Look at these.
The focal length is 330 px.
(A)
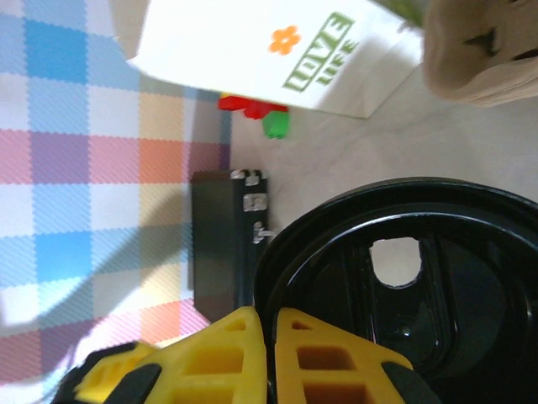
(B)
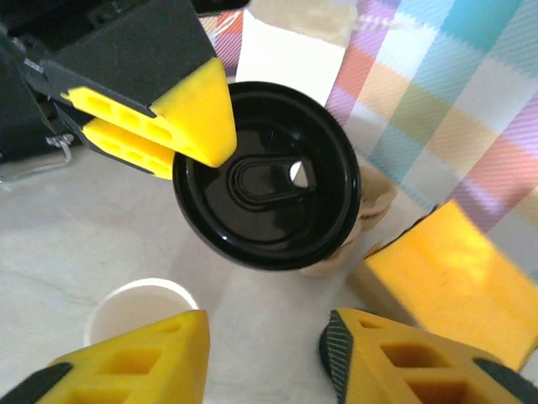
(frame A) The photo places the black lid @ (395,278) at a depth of 366 mm.
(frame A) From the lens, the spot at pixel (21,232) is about 544 mm away.
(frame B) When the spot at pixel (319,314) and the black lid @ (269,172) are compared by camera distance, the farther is the spot at pixel (319,314).
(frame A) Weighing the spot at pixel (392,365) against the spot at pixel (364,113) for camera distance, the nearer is the spot at pixel (392,365).
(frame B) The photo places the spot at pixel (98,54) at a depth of 110 mm.
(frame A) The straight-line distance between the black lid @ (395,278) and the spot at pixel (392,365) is 332 mm.
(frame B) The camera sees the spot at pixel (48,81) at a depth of 115 mm.
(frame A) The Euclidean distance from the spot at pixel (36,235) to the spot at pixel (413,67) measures 615 mm.
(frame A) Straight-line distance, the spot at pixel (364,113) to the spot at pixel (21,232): 565 mm.
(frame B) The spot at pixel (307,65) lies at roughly 361 mm from the camera.
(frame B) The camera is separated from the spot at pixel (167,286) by 293 mm.
